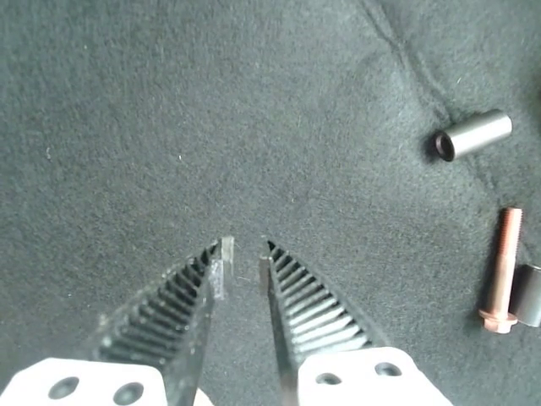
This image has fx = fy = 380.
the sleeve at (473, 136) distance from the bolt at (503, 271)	8 centimetres.
